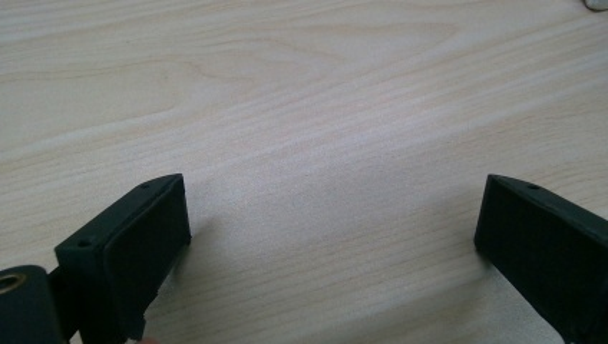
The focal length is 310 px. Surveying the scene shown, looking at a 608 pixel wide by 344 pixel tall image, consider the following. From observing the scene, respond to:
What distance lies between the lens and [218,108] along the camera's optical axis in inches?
4.99

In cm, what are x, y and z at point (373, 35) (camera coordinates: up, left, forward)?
(6.3, -3.2, 14.3)

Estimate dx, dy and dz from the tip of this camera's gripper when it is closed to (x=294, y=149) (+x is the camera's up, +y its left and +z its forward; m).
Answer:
(0.016, 0.013, 0.004)

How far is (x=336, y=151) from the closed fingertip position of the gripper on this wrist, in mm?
16

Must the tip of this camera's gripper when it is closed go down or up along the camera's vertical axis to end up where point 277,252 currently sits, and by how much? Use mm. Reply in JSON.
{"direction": "down", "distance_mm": 19}

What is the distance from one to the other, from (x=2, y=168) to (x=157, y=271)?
0.091m

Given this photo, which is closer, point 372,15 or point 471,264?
point 471,264

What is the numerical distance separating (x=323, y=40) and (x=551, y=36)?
0.340ft

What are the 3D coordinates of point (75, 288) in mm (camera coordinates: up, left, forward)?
(-23, 45, 60)

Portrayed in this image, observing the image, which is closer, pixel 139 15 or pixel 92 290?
pixel 92 290

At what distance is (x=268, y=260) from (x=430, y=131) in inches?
3.04

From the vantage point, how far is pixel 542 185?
0.358ft

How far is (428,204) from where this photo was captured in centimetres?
10.7

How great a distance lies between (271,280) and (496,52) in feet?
0.442

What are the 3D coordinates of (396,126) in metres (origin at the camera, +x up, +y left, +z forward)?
(0.018, -0.036, 0.121)

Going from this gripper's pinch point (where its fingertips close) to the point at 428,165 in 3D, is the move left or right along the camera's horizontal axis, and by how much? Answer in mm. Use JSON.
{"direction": "right", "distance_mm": 36}

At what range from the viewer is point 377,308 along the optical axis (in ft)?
0.306

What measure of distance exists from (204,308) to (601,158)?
0.148 meters

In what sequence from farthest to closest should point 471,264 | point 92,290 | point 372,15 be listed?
1. point 372,15
2. point 471,264
3. point 92,290

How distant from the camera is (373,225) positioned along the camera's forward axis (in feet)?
0.343

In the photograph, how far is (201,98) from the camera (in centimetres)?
12.9

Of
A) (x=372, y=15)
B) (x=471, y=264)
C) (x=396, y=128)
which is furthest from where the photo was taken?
(x=372, y=15)

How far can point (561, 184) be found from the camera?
0.109 m

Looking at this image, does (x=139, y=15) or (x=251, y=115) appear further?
(x=139, y=15)

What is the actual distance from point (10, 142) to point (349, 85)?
137 mm

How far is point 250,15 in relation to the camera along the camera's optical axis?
0.150 meters

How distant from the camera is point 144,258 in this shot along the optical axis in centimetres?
7.1
